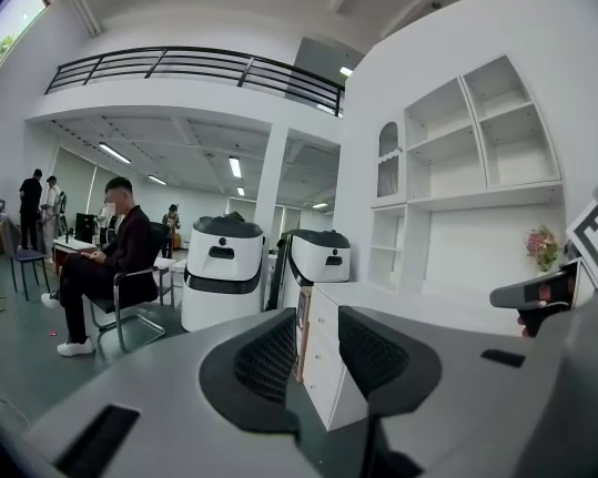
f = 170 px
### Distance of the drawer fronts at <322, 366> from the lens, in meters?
About 0.740 meters

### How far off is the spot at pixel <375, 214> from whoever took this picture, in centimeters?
About 102.8 centimeters

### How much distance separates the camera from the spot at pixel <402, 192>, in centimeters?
About 78.8 centimeters

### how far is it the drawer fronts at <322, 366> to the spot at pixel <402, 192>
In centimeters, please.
About 101.2 centimeters

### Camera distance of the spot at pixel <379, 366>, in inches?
About 2.4 inches

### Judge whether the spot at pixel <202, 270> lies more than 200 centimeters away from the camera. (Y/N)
N

